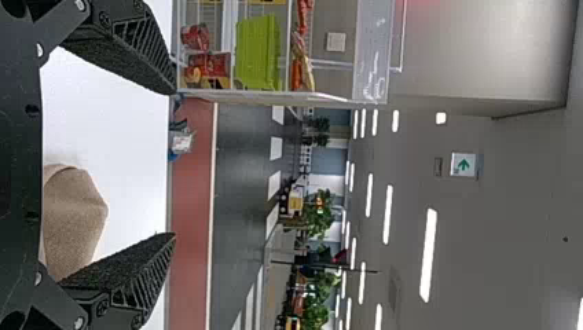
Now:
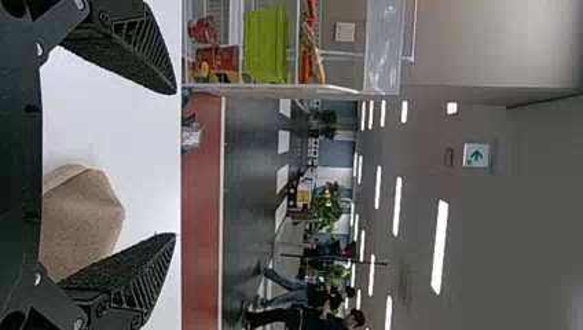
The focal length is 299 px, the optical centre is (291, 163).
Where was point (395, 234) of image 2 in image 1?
[385, 242]
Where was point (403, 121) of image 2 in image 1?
[394, 130]
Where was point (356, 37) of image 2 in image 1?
[347, 48]
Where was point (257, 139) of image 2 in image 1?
[249, 145]
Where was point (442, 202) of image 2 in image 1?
[431, 211]
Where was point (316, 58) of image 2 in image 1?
[307, 66]
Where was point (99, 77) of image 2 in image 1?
[87, 82]
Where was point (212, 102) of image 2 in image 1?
[204, 107]
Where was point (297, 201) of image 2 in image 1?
[289, 208]
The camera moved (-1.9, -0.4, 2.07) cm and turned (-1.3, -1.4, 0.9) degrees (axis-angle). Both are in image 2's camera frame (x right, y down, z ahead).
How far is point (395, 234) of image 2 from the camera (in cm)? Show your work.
Match in image 1: (385, 242)
Lens distortion: small
Without the rotation = (385, 242) rotated by (1.3, 1.4, -0.9) degrees = (394, 234)
Shift in x = 394 - 395 = -1 px, too small to triangulate
Estimated depth ~ 634.3 cm
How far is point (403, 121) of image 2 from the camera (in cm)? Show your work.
Match in image 1: (394, 130)
Lens distortion: small
Without the rotation = (394, 130) rotated by (1.3, 1.4, -0.9) degrees = (402, 121)
Shift in x = 402 - 403 = -1 px, too small to triangulate
Estimated depth ~ 627.6 cm
